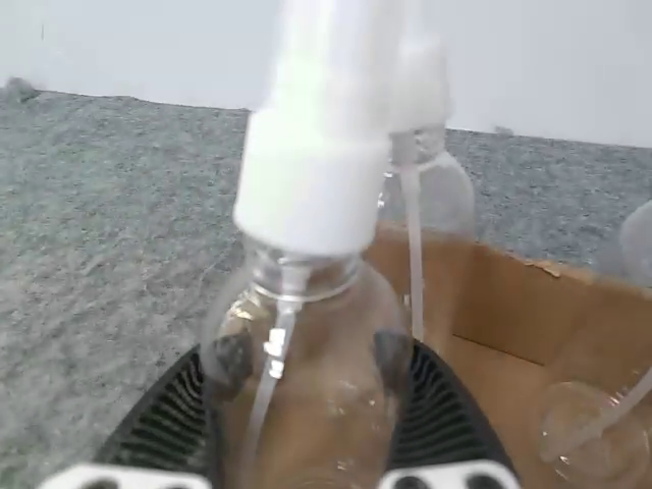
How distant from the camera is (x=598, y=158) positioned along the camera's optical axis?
27.4 centimetres

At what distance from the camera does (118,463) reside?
7.4 cm

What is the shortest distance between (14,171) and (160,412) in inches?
10.55

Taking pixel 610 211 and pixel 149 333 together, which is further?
pixel 610 211

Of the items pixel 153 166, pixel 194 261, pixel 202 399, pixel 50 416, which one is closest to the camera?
pixel 202 399

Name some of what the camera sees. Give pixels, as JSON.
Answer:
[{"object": "bottle", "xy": [295, 346]}]

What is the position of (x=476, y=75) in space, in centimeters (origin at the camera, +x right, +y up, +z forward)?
(8.0, 9.6, 26.1)

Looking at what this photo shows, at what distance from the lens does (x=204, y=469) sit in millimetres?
82

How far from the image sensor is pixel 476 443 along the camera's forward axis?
0.273ft

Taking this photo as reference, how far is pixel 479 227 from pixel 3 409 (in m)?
0.225

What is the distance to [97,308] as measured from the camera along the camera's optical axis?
20.5cm

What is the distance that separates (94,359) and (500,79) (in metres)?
0.246

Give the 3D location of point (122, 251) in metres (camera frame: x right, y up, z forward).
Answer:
(-0.107, -0.003, 0.233)

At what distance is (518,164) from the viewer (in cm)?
27.7

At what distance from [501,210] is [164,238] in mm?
182

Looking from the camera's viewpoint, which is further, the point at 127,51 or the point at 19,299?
the point at 127,51

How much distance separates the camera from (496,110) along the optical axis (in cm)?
27.3

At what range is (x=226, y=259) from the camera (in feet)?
0.747
